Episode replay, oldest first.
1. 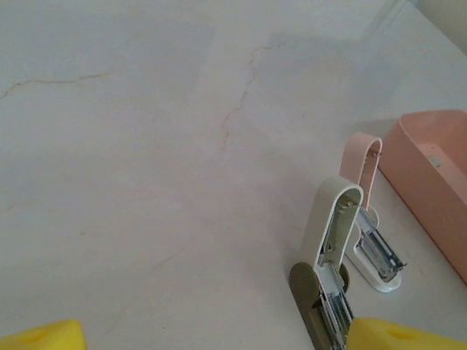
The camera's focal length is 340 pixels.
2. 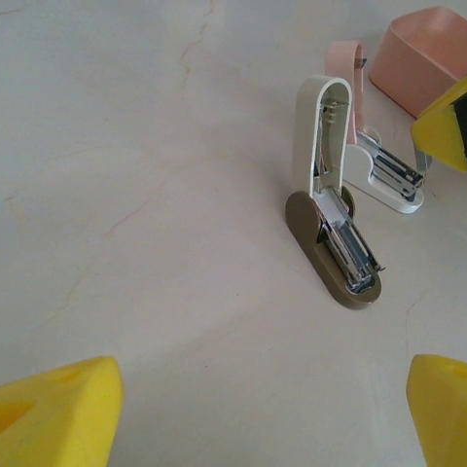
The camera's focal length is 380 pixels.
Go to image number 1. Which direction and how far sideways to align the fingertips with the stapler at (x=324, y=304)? 65 mm to the right
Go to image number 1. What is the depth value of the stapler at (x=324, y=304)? 202 mm
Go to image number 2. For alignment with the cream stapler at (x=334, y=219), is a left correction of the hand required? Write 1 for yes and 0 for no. 0
